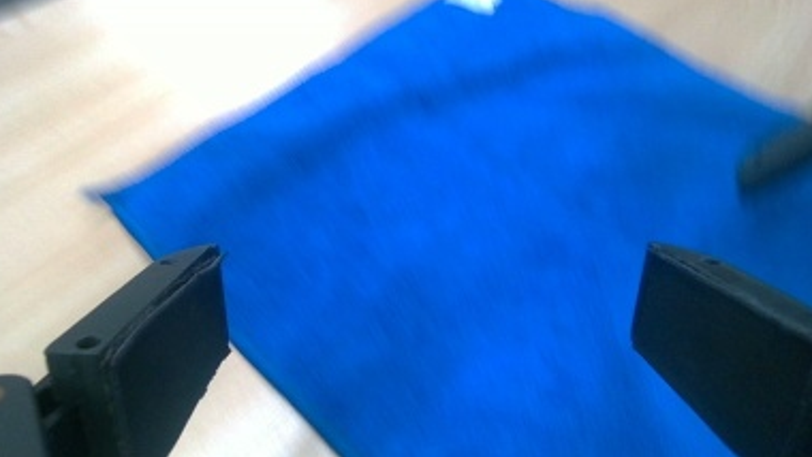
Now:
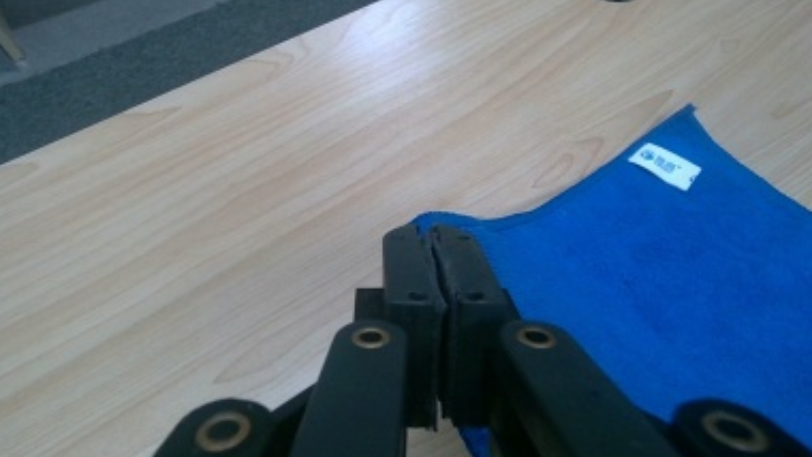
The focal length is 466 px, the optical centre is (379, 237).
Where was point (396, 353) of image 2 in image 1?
on the gripper
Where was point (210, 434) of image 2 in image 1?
on the gripper
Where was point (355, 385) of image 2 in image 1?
on the gripper
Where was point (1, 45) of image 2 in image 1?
out of view
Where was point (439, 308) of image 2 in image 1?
on the gripper
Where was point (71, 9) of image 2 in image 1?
out of view
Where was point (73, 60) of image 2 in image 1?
out of view
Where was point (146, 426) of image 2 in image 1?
out of view
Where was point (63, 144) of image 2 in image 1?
out of view
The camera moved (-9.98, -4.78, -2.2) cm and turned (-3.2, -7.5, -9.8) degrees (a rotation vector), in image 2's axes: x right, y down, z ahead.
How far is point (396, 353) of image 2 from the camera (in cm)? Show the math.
Same point in image 1: it moves with the camera, so can't triangulate
Estimated depth ≈ 7.0 cm
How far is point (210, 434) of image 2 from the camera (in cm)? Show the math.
Same point in image 1: it moves with the camera, so can't triangulate
Estimated depth ≈ 5.8 cm
